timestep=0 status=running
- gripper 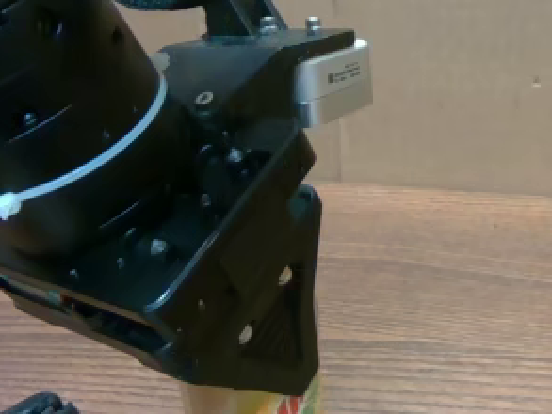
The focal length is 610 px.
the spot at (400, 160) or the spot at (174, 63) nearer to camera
The spot at (174, 63)

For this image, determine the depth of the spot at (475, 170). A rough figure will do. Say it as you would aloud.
Twenty-four inches

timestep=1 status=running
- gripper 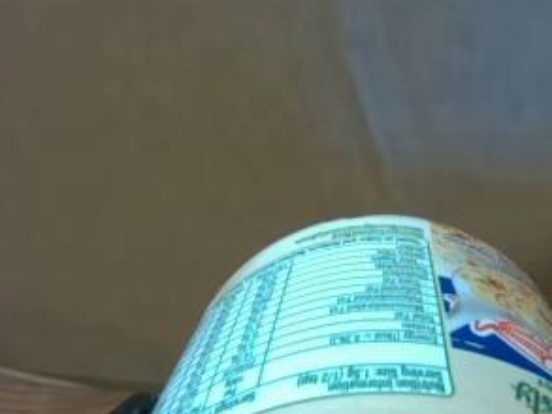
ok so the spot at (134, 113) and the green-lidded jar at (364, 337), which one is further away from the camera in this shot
The spot at (134, 113)

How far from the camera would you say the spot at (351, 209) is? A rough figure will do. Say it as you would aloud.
Eight inches

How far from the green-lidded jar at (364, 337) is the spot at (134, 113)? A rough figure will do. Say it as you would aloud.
Seven inches

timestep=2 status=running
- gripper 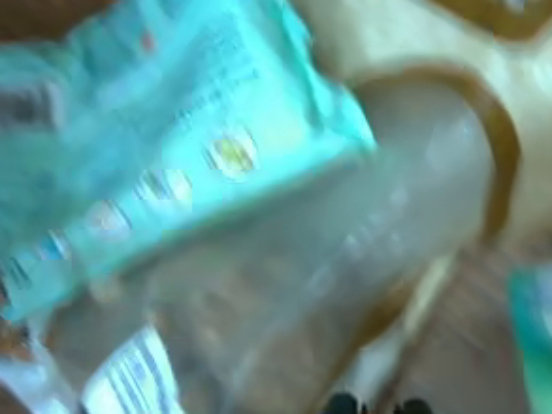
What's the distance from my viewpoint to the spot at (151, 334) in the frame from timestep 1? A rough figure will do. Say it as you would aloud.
Twelve inches

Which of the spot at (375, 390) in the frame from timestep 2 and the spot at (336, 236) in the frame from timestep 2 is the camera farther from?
The spot at (375, 390) in the frame from timestep 2

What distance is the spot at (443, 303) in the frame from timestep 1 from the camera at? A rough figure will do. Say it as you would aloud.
Three inches

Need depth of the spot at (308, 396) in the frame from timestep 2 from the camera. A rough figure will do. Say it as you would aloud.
Six inches

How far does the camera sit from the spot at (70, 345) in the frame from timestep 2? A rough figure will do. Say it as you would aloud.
Seven inches

